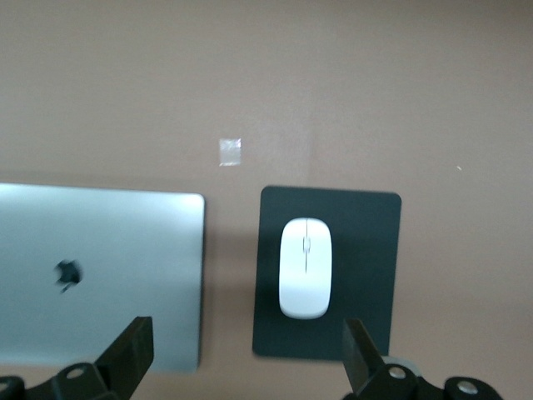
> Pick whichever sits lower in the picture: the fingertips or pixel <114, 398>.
Pixel <114, 398>.
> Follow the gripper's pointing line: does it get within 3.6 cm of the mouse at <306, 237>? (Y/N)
N.
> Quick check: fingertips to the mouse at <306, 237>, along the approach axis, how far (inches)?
Approx. 8 in.
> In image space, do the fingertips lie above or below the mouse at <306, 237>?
Below.
